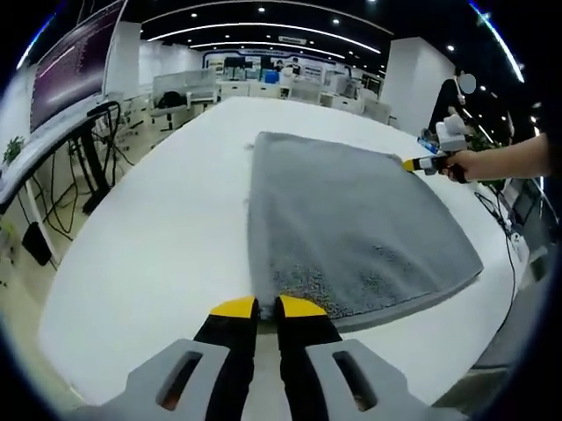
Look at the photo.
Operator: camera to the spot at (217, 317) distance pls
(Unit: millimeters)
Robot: Approximately 81 millimeters.
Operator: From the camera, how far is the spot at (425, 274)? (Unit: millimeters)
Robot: Approximately 139 millimeters.
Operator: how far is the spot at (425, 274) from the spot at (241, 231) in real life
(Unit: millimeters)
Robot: Approximately 198 millimeters.
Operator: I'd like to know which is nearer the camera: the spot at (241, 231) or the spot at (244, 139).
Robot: The spot at (241, 231).
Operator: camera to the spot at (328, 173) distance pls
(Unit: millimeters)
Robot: Approximately 258 millimeters.
